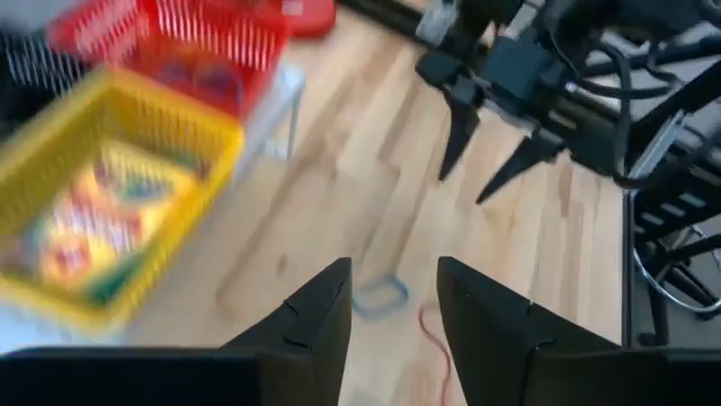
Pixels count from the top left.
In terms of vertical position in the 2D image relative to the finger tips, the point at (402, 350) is further down.
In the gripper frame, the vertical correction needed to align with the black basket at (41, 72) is 0.057m up.
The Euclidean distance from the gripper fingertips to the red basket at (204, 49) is 0.326m.
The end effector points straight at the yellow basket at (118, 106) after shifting 0.194m left and 0.033m up.
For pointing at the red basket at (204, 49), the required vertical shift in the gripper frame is up.
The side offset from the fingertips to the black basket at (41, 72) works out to 0.259m left.
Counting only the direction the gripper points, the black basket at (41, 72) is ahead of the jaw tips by 0.198m.
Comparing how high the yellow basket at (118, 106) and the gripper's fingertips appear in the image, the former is higher.
